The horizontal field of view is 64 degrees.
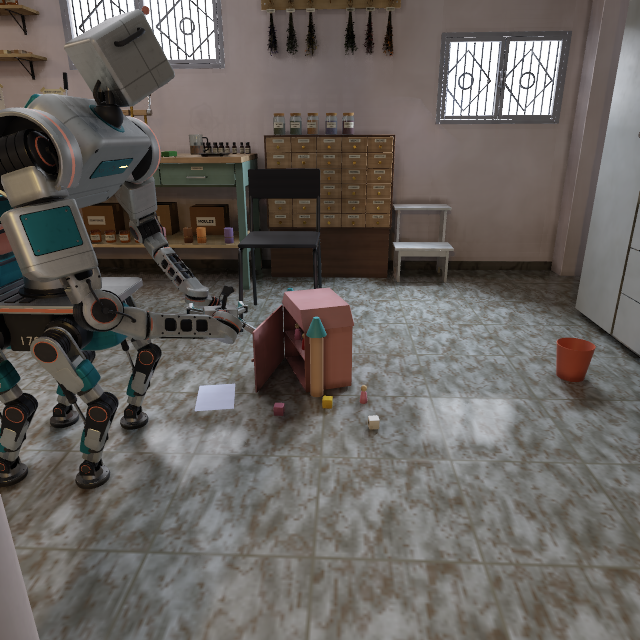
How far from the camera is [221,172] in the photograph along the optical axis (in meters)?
3.189

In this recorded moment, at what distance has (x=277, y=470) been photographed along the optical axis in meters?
1.592

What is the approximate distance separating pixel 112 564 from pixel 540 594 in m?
1.016

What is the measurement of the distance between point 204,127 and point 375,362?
232.8 cm

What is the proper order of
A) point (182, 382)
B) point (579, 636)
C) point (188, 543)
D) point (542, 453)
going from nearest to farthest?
point (579, 636)
point (188, 543)
point (542, 453)
point (182, 382)

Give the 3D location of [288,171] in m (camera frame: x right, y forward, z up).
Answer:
(-0.173, 2.798, 0.817)

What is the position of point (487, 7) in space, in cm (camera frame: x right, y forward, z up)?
(109.5, 332.4, 204.3)

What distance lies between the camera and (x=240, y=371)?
7.412 ft

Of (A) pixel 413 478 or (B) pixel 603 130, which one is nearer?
(A) pixel 413 478

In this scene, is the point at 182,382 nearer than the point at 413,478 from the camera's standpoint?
No

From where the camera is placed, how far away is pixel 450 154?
3.645 m

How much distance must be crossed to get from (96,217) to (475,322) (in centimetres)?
274.6

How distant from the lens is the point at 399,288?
3.459 meters

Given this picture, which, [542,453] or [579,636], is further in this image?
[542,453]

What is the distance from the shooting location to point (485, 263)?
3896 mm

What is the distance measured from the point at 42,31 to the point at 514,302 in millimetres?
3652

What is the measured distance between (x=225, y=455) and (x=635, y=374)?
178.1 cm

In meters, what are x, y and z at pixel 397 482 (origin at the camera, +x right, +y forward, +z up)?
(0.234, 1.535, -0.491)

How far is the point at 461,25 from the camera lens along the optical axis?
336.6cm

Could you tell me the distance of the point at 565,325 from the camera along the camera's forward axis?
9.119 ft

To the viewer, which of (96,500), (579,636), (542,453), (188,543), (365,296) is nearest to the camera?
(579,636)

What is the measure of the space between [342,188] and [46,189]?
8.480ft

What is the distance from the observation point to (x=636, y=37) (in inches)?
93.08
